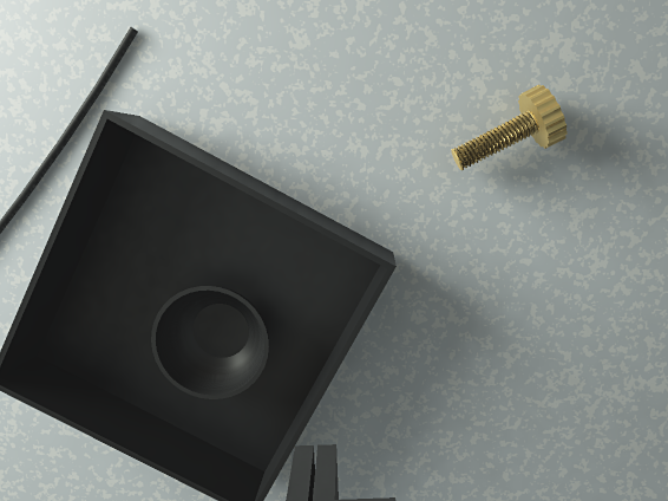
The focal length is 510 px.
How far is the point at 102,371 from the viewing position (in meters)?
0.39

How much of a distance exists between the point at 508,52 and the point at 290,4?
0.15 metres

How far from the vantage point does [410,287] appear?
0.37 metres

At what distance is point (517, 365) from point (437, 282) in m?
0.09

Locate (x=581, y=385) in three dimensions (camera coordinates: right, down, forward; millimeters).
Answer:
(181, 99, 371)

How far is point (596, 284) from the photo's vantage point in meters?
0.36

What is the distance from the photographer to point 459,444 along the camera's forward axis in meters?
0.39

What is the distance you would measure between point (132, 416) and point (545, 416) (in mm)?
305

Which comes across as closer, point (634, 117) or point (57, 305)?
point (634, 117)

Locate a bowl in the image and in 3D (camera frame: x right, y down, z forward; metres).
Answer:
(210, 342), at (-0.090, 0.067, 0.378)

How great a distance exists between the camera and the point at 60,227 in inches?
12.93

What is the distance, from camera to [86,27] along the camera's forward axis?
35.2cm

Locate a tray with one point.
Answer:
(162, 248)

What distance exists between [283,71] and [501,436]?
0.31 metres

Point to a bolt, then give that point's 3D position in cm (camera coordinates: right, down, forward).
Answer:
(532, 122), at (12.5, -8.0, 31.6)

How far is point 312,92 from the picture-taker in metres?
0.35

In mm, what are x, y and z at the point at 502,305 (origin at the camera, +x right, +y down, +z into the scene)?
(121, 39, 364)

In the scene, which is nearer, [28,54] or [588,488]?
[28,54]

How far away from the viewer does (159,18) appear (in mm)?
347
